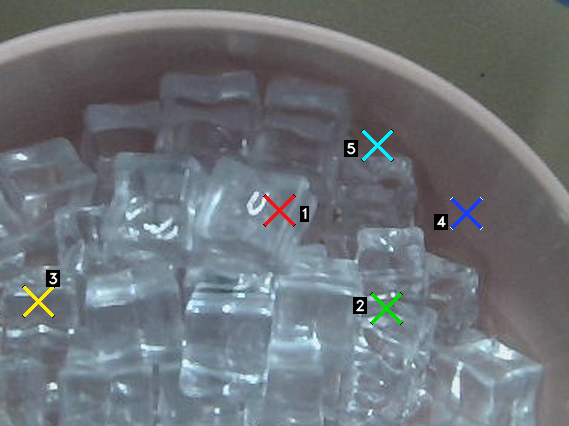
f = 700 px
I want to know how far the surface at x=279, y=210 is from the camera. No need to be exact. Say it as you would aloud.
eighteen centimetres
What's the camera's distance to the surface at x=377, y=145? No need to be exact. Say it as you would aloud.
nineteen centimetres
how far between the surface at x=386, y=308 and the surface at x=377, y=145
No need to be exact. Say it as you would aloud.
four centimetres
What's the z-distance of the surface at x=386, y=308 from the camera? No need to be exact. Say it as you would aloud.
nineteen centimetres
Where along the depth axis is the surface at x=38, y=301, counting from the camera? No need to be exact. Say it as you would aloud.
nineteen centimetres
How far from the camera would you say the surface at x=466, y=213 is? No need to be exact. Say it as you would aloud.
nineteen centimetres
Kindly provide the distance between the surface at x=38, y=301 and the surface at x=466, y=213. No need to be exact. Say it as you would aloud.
twelve centimetres
